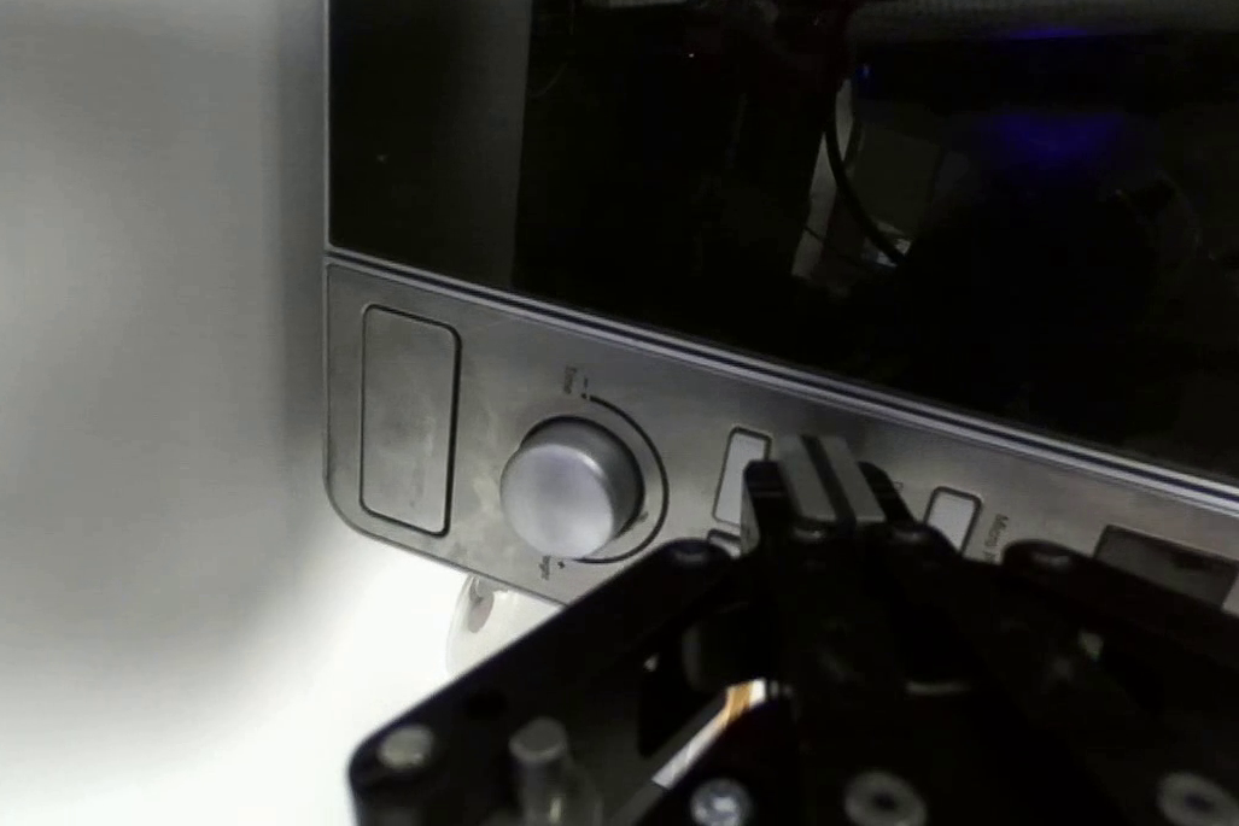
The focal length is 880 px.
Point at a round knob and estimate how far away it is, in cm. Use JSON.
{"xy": [570, 488], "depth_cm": 20.3}
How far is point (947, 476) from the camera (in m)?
0.179
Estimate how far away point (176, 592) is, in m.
0.219
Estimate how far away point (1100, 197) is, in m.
0.155
